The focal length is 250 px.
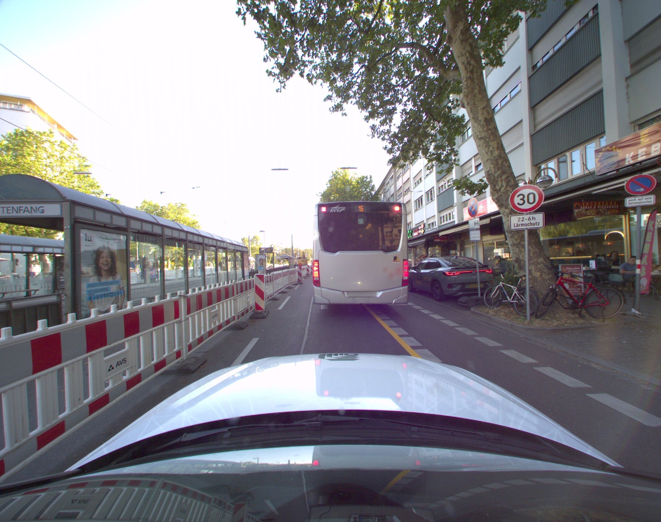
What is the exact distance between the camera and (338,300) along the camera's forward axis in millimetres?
6418

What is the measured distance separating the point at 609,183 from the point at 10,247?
72.8ft

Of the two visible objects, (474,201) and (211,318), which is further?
(474,201)

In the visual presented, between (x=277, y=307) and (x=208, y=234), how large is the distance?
5674 mm

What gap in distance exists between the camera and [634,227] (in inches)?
332

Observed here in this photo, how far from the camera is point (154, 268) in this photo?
315 centimetres

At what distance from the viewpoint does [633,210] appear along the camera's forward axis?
843cm

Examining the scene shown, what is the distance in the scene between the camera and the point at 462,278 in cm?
822

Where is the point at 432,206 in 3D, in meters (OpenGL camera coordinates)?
(9.73, 5.18, -24.65)

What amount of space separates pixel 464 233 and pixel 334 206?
52.4 feet

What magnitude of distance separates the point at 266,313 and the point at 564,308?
726 cm

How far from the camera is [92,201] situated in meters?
5.28

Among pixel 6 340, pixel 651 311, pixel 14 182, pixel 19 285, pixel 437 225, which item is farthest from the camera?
pixel 437 225

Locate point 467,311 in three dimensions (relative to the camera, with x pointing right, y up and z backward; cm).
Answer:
(384, -147, -715)

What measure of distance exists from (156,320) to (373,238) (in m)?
4.79

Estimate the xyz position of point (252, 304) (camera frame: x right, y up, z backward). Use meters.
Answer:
(-2.35, -1.26, -7.08)

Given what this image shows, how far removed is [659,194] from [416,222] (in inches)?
859

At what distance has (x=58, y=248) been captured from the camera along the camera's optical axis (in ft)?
41.9

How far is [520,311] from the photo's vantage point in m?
6.02

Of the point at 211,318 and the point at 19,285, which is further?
the point at 19,285

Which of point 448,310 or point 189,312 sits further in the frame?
point 448,310

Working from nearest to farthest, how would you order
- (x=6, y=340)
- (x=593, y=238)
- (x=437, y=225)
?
(x=6, y=340), (x=593, y=238), (x=437, y=225)

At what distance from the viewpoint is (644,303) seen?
21.3 feet
